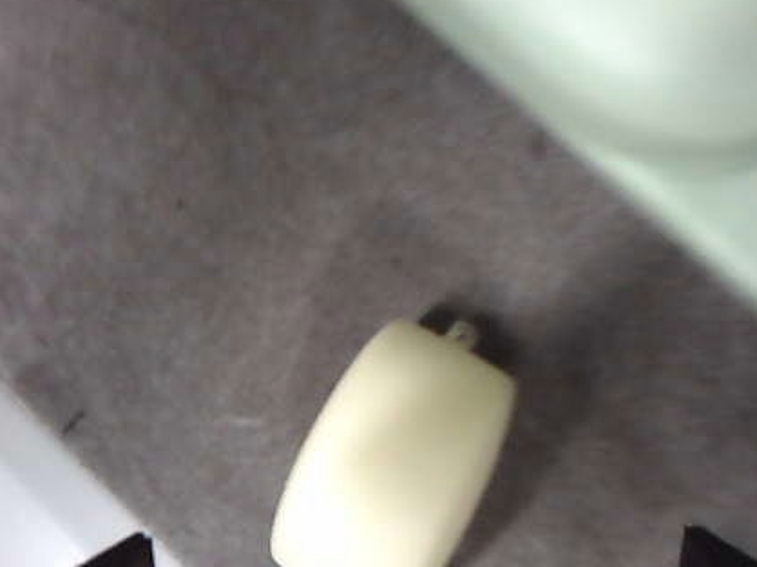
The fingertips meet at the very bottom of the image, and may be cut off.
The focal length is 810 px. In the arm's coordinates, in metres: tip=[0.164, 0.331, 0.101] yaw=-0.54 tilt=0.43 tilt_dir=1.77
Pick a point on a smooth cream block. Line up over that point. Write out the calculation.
Smooth cream block: pixel (399, 450)
Where the gripper would land: (477, 504)
Offset right in the picture ≈ -0.014 m
Offset up in the picture ≈ 0.010 m
Picture right, in the arm's axes = (cos(yaw), sin(yaw)) = (cos(-0.54), sin(-0.54)) = (0.858, -0.514)
Picture up, in the arm's axes = (-sin(yaw), cos(yaw)) = (0.514, 0.858)
Move = offset right · picture right + offset up · picture up = -0.014 · (0.858, -0.514) + 0.010 · (0.514, 0.858) = (-0.007, 0.016) m
Target = tip + move = (0.164, 0.331) + (-0.007, 0.016) = (0.157, 0.347) m
Length of the move = √((-0.007)² + 0.016²) = 0.017 m
Lined up to begin with (within 0.02 m)? 0.017 < 0.02, so yes
